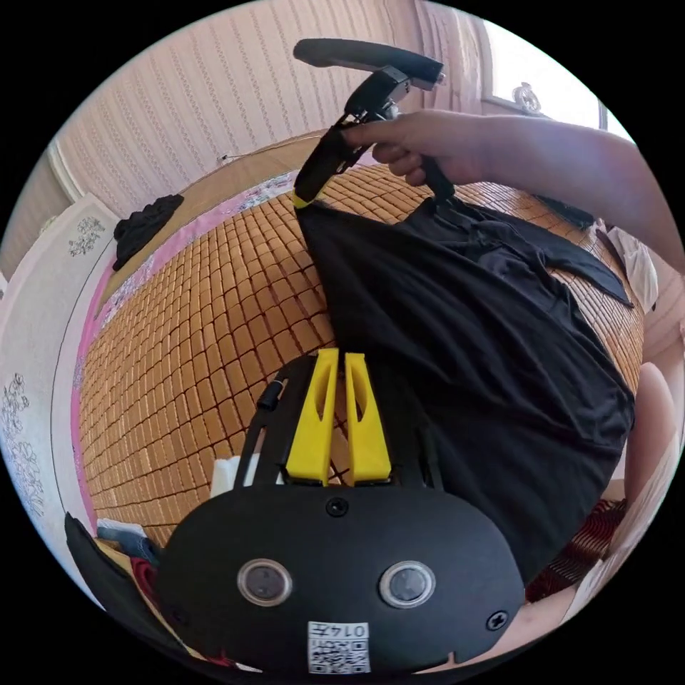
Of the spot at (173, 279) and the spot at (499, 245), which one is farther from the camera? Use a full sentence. Between the spot at (499, 245) and the spot at (173, 279), the one lying at greater depth is the spot at (173, 279).
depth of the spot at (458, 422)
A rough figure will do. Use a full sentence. By my estimate, the spot at (458, 422) is 16 cm from the camera.
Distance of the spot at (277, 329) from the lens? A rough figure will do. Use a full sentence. From the viewpoint of this photo, the spot at (277, 329) is 23 cm away.
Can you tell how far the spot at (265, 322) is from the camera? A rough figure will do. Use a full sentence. By my estimate, the spot at (265, 322) is 23 cm from the camera.
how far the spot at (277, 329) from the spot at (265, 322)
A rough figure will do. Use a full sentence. Measured point to point, the spot at (277, 329) and the spot at (265, 322) are 2 cm apart.
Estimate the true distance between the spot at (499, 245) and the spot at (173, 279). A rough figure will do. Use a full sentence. The 3D distance between the spot at (499, 245) and the spot at (173, 279) comes to 61 cm.
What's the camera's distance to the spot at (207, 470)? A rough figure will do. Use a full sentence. The depth at the spot at (207, 470) is 17 cm.
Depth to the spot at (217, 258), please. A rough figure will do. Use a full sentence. The estimated depth of the spot at (217, 258) from the camera is 31 cm.
